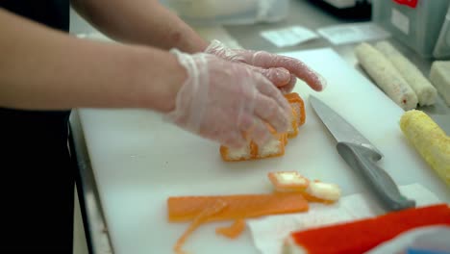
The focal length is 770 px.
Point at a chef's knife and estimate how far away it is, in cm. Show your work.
Position in the image: (362, 157)
Opposite edges: (312, 95), (402, 208)
Span in the image = sqrt((402 - 312)^2 + (208 - 95)^2) = 144 px
Physical span ≈ 21.7 cm
Depth = focal length * physical span / span in the image = 770 * 21.7 / 144 = 116.0 cm
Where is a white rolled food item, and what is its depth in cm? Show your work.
Position in the image: (386, 76)
Opposite edges: (358, 45), (414, 108)
Span in the image = sqrt((414 - 358)^2 + (108 - 45)^2) = 84 px
Physical span ≈ 15.6 cm
Depth = focal length * physical span / span in the image = 770 * 15.6 / 84 = 143.0 cm
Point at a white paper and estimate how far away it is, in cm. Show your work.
Position in the image: (353, 33)
Opposite edges: (319, 34), (387, 32)
Span in the image = sqrt((387 - 319)^2 + (34 - 32)^2) = 68 px
Physical span ≈ 15.1 cm
Depth = focal length * physical span / span in the image = 770 * 15.1 / 68 = 171.0 cm
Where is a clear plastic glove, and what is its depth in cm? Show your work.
Position in the image: (227, 101)
Opposite edges: (183, 84), (288, 124)
Span in the image = sqrt((288 - 183)^2 + (124 - 84)^2) = 112 px
Physical span ≈ 15.5 cm
Depth = focal length * physical span / span in the image = 770 * 15.5 / 112 = 106.6 cm
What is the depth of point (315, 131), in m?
1.27
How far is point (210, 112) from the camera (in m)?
1.05
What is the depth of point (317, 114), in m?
1.30
